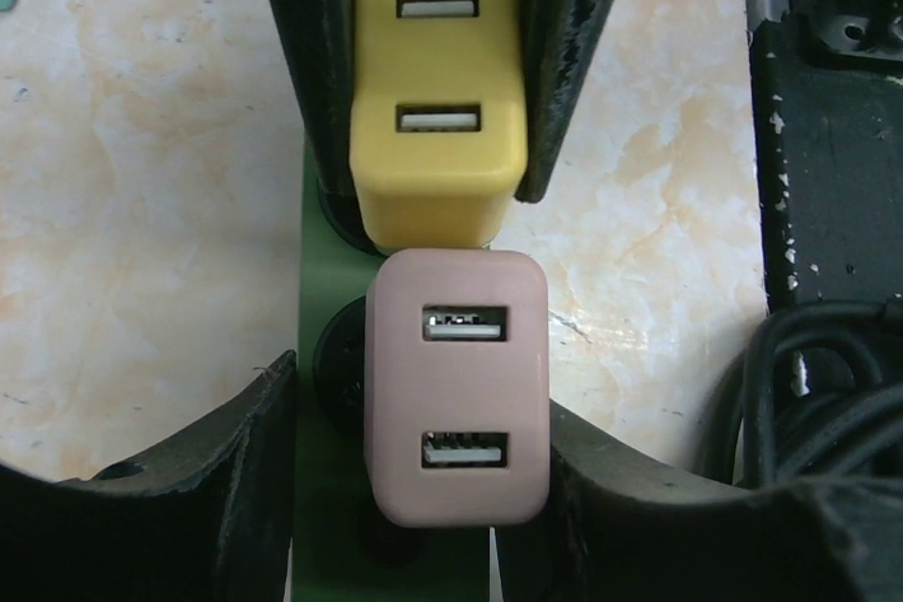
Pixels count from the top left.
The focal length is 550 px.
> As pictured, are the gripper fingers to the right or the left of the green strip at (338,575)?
Right.
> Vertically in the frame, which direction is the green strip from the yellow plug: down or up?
Down.
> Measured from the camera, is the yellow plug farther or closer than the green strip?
Closer.
